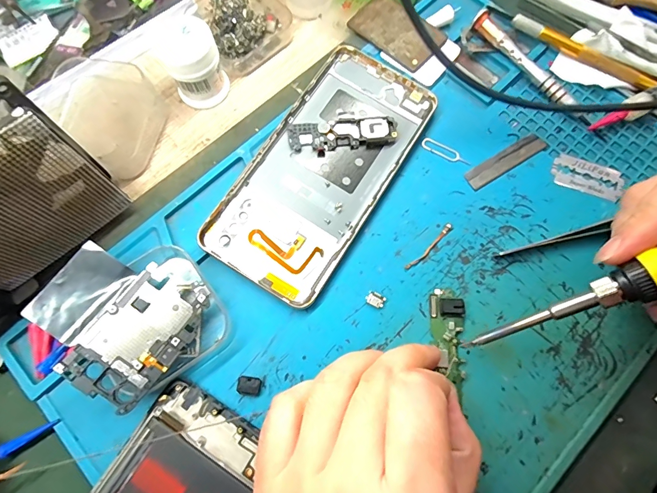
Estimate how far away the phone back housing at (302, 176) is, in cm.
22.6
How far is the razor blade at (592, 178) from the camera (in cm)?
22.8
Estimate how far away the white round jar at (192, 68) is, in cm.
23.3
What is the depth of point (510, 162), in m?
0.230
